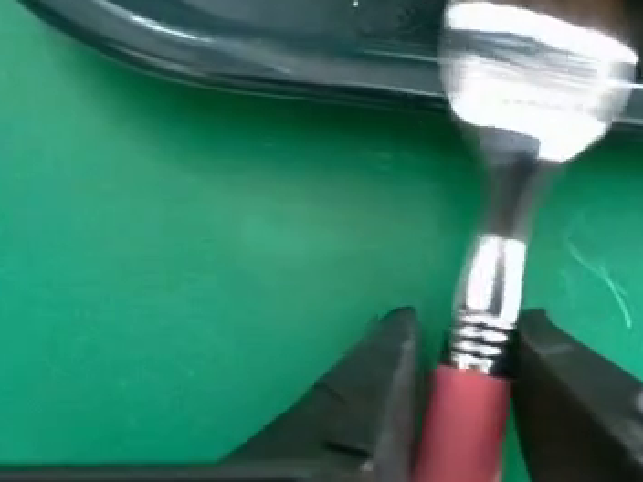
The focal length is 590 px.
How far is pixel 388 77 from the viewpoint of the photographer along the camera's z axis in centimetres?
10.0

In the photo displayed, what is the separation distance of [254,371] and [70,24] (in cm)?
6.7

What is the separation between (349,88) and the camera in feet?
0.33

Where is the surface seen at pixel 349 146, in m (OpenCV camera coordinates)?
(0.006, -0.018, 0.113)

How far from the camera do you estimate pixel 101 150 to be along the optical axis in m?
0.12

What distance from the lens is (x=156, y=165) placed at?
11.7cm

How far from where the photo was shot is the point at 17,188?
11.9cm

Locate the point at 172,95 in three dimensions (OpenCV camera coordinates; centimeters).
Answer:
(-2.8, -2.8, 11.9)

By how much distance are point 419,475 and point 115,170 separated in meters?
0.08

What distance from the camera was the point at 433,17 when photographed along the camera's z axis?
0.382 feet

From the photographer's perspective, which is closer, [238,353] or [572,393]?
[572,393]

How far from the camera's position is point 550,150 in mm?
95

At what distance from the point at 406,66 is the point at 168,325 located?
6.1cm

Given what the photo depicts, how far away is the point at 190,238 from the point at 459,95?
54 mm

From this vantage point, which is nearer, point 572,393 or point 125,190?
point 572,393

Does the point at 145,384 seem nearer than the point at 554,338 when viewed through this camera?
No

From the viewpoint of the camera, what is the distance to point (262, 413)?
10.4 centimetres
